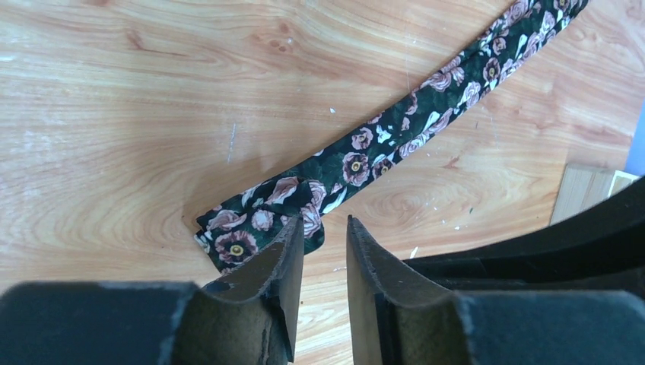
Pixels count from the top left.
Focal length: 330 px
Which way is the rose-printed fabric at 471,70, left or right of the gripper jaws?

Right

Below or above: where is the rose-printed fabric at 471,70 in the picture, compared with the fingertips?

Above

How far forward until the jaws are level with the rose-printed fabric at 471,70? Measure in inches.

6.4 inches

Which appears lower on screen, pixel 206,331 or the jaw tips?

Pixel 206,331

